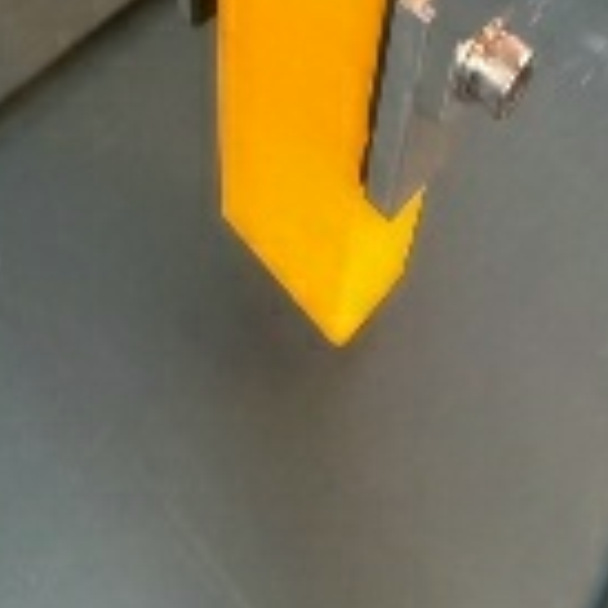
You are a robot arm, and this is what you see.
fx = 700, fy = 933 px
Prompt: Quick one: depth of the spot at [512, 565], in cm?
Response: 19

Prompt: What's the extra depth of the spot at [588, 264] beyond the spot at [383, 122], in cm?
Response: 11

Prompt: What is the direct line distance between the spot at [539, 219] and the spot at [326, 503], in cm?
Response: 10

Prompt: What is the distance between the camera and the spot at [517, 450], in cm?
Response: 20

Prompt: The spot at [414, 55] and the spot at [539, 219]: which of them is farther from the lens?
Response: spot at [539, 219]

